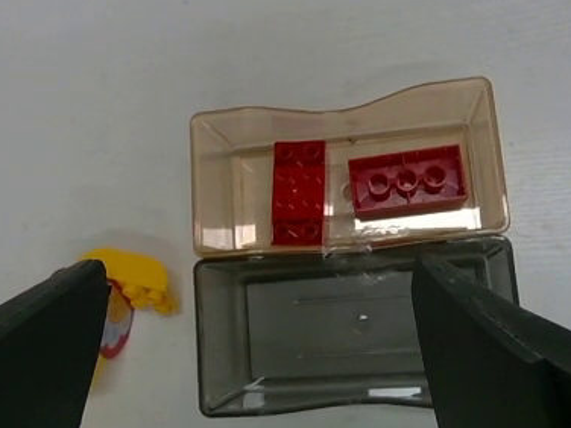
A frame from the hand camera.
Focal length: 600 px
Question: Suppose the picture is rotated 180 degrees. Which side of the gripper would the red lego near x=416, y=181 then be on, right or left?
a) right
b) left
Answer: b

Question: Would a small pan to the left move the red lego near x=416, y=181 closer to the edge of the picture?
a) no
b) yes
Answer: b

